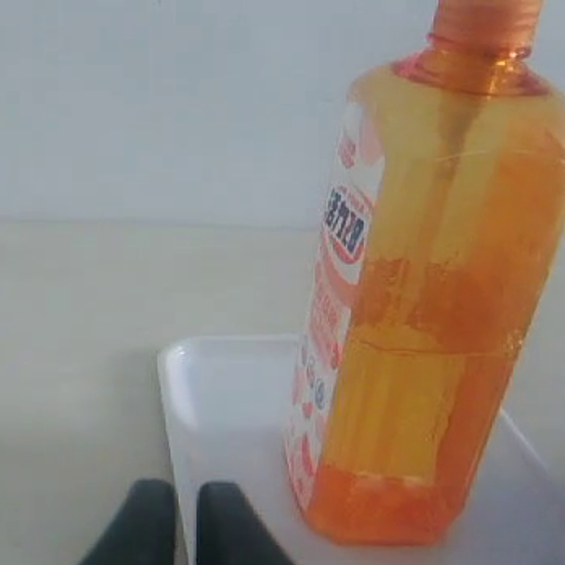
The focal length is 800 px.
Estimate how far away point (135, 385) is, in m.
0.494
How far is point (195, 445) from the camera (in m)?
0.445
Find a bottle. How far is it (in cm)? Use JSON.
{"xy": [458, 161], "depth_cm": 28.1}
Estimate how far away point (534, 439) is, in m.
0.466
